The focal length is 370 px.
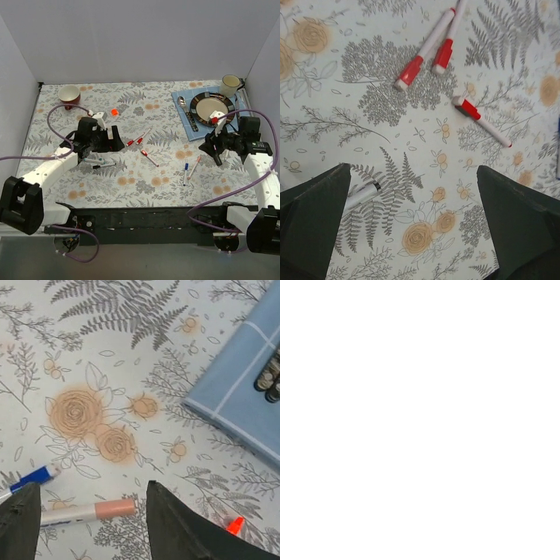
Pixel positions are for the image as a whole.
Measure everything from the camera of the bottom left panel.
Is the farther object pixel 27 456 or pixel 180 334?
pixel 180 334

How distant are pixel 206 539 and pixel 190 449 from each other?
0.213 metres

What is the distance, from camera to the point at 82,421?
0.298m

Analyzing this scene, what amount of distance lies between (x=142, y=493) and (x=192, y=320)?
152mm

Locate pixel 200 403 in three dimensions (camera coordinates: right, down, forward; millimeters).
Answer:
(46, -12, 298)

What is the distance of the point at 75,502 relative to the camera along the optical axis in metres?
0.284

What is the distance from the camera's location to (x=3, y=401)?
29.5 centimetres

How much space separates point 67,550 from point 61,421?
103 mm

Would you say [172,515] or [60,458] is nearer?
[172,515]

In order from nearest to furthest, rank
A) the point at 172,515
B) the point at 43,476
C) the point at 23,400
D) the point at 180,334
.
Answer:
the point at 172,515
the point at 43,476
the point at 23,400
the point at 180,334

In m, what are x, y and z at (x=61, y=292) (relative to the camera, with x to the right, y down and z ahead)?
(-0.068, -0.110, 0.319)

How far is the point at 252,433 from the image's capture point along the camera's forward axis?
11.62 inches

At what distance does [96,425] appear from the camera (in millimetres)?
298

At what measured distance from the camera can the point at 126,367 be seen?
0.310 metres

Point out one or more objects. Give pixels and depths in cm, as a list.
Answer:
- peach-capped pen (86, 512): 27.3 cm

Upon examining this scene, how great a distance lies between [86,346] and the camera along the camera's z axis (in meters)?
0.311

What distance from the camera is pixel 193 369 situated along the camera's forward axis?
0.315m

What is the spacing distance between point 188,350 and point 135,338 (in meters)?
0.046
